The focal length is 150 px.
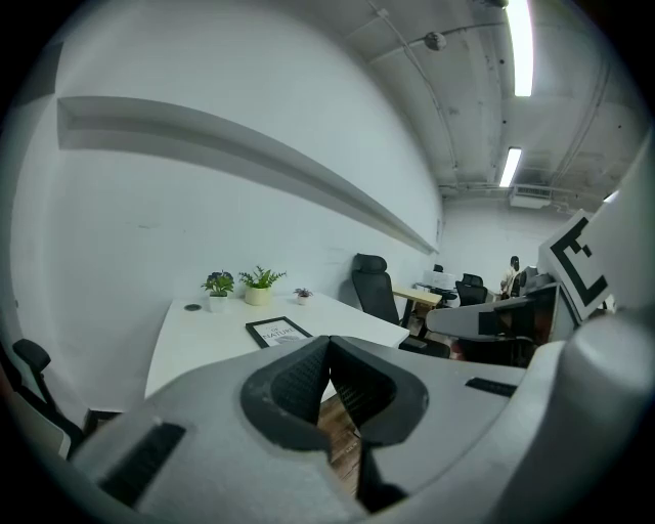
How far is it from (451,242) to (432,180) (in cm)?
206.9

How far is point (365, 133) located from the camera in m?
0.949

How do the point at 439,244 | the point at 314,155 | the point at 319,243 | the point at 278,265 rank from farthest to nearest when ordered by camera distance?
the point at 439,244 → the point at 319,243 → the point at 278,265 → the point at 314,155

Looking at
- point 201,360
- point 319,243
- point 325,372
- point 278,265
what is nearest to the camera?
point 325,372

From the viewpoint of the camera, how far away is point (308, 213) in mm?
912

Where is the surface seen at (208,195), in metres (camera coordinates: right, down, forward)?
(-0.516, -0.278, 0.535)

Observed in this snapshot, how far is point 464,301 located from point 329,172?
2570 mm

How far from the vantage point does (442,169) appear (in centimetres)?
259.4

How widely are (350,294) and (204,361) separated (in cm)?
118.3

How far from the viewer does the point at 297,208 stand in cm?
85.4

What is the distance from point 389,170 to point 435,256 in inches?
157.21

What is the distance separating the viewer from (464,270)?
3472mm

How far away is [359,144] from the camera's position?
91.8cm

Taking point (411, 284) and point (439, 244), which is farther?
point (439, 244)

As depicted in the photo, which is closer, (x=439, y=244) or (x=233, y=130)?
(x=233, y=130)

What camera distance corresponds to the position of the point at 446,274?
2.161 metres

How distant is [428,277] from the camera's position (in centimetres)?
246.0

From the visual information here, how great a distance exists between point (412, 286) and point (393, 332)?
2615 millimetres

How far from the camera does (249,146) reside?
58.0cm

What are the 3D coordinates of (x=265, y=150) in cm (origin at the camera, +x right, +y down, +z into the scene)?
(-30.3, -53.0, 62.1)

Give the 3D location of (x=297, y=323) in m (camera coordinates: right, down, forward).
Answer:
(-0.115, 0.236, 0.542)

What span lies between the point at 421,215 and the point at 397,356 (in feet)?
8.363

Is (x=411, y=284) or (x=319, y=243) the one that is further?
(x=411, y=284)
